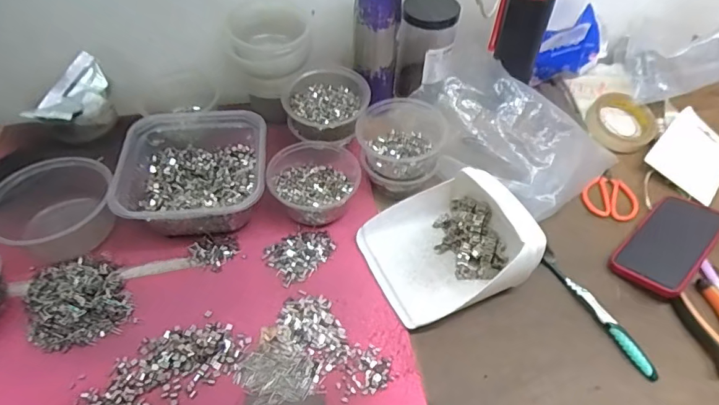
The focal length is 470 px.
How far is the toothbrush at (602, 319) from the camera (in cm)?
53.1
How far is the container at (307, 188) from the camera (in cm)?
60.9
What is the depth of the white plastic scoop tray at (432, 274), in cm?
54.1
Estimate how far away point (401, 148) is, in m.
0.601
